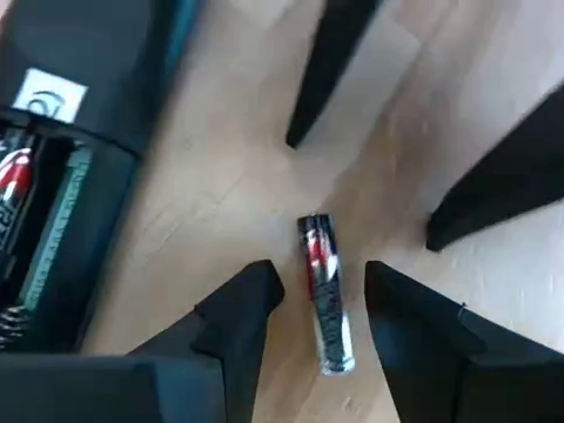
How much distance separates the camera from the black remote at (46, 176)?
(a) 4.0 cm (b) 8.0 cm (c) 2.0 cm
(b)
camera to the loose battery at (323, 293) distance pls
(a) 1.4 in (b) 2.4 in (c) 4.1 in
(c)
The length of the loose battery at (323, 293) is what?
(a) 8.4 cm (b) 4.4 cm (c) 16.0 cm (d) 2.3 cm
(b)
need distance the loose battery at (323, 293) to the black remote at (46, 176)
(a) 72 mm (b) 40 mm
(a)
